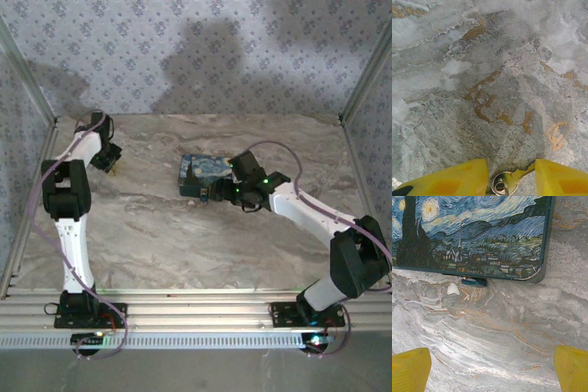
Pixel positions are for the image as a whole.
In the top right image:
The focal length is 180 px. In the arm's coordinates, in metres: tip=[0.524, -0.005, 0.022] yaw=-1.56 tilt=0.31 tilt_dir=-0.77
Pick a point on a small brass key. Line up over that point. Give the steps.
Small brass key: pixel (519, 172)
Spot straight below the gripper: (508, 166)
Offset right in the picture ≈ 0.006 m
Offset up in the picture ≈ -0.005 m
Picture right, in the arm's axes = (cos(yaw), sin(yaw)) = (cos(-1.56), sin(-1.56)) = (0.011, -1.000)
Picture up, in the arm's axes = (-sin(yaw), cos(yaw)) = (1.000, 0.011)
Move = offset right × picture right + offset up × picture up = 0.006 × (0.011, -1.000) + (-0.005) × (1.000, 0.011) = (-0.005, -0.006) m
New position = tip + move = (0.524, -0.005) + (-0.005, -0.006) = (0.519, -0.011) m
Distance to move = √((-0.005)² + (-0.006)²) = 0.008 m
Lined up before moving (within 0.02 m)? 0.008 < 0.02, so yes
